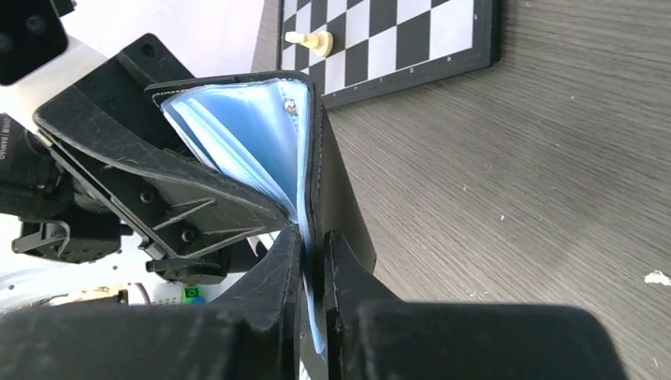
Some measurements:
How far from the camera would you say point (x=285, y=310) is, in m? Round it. roughly 0.07 m
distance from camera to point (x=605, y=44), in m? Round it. roughly 0.21 m
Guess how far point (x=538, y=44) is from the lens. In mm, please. roughly 235 mm
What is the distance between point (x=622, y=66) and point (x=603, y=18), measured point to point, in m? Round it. roughly 0.03 m
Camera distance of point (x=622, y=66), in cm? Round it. roughly 20 cm
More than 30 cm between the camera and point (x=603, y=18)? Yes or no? no
